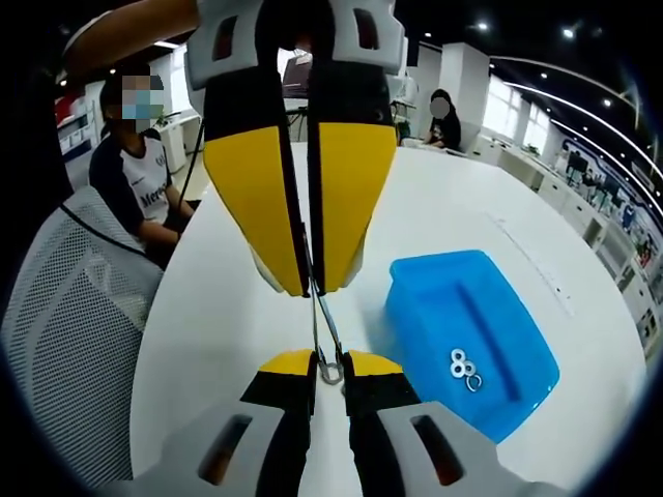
1. Which is closest to the camera between the spot at pixel (506, 136) and the spot at pixel (459, 235)?
the spot at pixel (459, 235)
2. is the camera less than 100 mm away from the spot at pixel (485, 271)
no
3. Now determine: the spot at pixel (255, 150) or the spot at pixel (227, 319), which is farther from the camera?
the spot at pixel (227, 319)
4. Seen from the camera, which is farther off, the spot at pixel (388, 194) or the spot at pixel (473, 415)?
the spot at pixel (388, 194)
5. Say how far the spot at pixel (473, 415) is from the spot at pixel (255, 150). [mm]
224 mm
